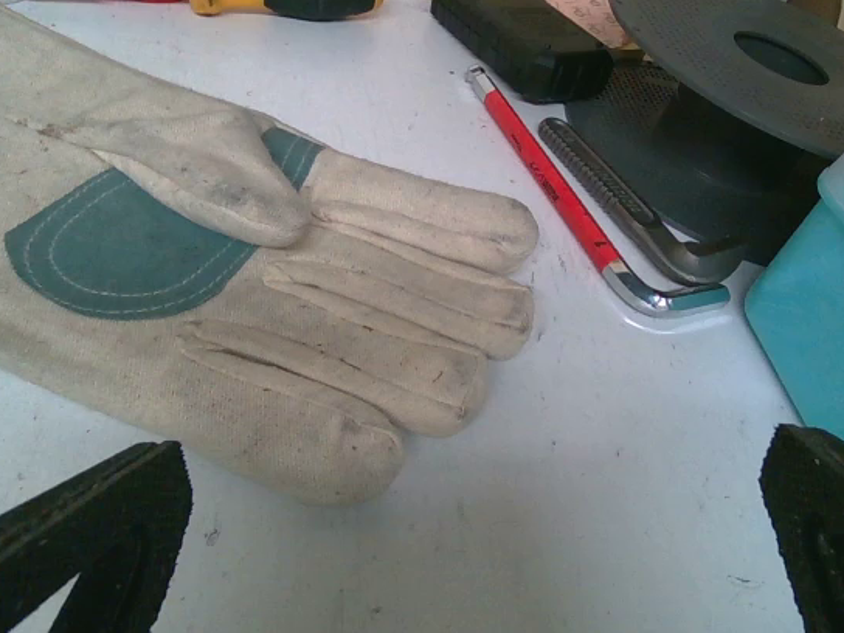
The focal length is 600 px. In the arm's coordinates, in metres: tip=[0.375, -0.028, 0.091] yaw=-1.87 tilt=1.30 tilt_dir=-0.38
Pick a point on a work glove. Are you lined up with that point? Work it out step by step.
Work glove: pixel (275, 300)
Where the gripper would land if lowered vertically: (377, 616)
Offset right in the picture ~ -0.044 m
Offset up in the picture ~ 0.078 m
Picture right, in the arm's axes = (cos(yaw), sin(yaw)) = (cos(-1.87), sin(-1.87)) = (-0.295, -0.956)
Picture up, in the arm's axes = (-sin(yaw), cos(yaw)) = (0.956, -0.295)
Move = offset right * picture right + offset up * picture up = -0.044 * (-0.295, -0.956) + 0.078 * (0.956, -0.295) = (0.088, 0.019) m
Target = tip + move = (0.375, -0.028) + (0.088, 0.019) = (0.463, -0.009) m
Distance to move = sqrt(0.088**2 + 0.019**2) = 0.090 m
Lined up (within 0.02 m)? 0.090 >= 0.02, so no
